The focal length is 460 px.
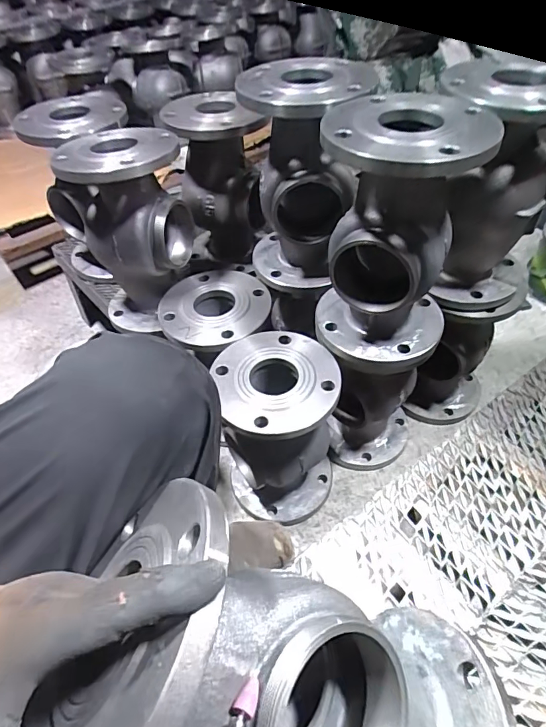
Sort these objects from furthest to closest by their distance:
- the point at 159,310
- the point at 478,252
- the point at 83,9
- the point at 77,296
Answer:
the point at 83,9, the point at 77,296, the point at 159,310, the point at 478,252

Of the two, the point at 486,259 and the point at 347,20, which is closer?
the point at 486,259

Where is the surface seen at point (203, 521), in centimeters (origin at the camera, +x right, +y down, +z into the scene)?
(-3.8, 8.7, 25.2)

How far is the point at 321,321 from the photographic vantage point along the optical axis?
65.9 centimetres

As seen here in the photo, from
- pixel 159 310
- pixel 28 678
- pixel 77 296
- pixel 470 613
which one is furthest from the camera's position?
pixel 77 296

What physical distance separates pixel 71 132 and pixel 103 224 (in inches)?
6.46

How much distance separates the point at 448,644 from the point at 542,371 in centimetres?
47.5

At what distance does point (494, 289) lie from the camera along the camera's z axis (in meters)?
0.689

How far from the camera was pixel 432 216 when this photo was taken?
517 millimetres

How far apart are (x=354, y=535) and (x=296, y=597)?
0.271 m

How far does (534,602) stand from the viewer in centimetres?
49.3

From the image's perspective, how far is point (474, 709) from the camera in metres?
0.332

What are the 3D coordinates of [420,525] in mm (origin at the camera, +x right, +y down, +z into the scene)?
(177, 195, 552)

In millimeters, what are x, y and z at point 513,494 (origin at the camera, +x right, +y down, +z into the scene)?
(301, 164, 575)

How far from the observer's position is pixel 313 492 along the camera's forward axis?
0.782 meters

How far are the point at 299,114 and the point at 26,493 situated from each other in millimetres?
504

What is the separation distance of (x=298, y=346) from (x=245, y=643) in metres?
0.433

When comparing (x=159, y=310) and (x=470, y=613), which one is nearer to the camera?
(x=470, y=613)

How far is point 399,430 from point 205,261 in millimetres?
495

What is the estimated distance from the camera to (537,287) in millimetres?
1091

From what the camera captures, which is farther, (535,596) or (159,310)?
(159,310)

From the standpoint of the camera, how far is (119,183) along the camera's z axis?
2.034 ft

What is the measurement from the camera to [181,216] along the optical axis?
29.32 inches
